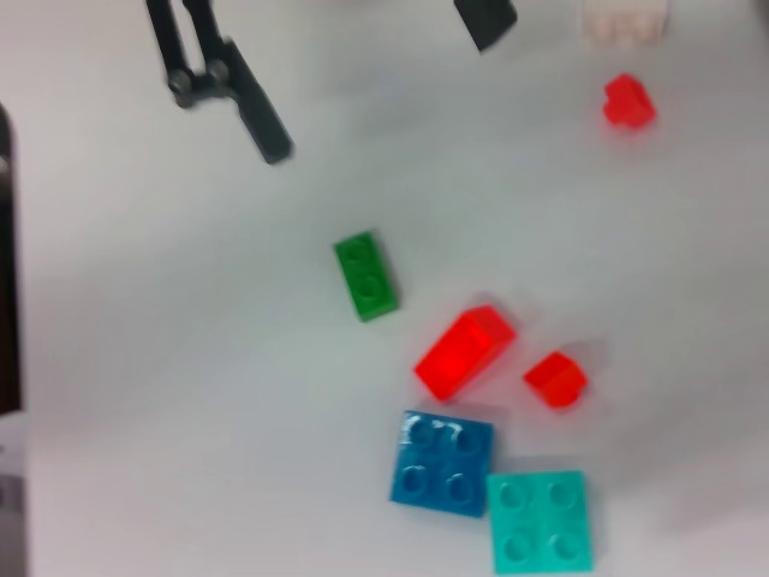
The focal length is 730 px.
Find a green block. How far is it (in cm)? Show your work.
Location: (541, 523)
Edge pixels: (492, 526), (588, 519)
Size in pixels = √((588 - 492)² + (526 - 519)²) = 96 px
True size ≈ 3.0 cm
Distance = focal length × true size / size in pixels = 730 × 3.0 / 96 = 22.8 cm
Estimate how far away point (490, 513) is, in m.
0.24
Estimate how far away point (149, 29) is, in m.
0.34
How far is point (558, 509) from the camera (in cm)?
23.6
